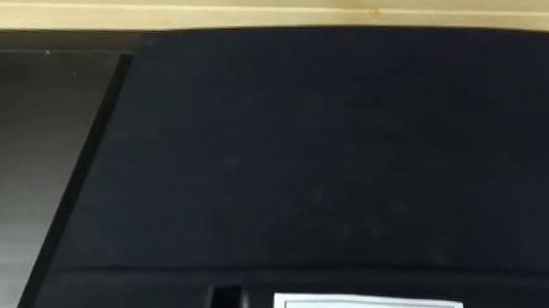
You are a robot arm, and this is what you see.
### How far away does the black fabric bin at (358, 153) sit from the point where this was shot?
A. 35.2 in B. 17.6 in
B.

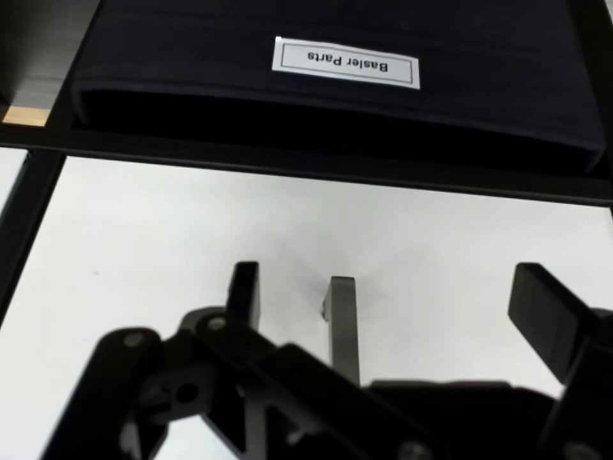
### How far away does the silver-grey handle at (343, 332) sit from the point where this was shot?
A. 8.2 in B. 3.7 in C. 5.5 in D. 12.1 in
A.

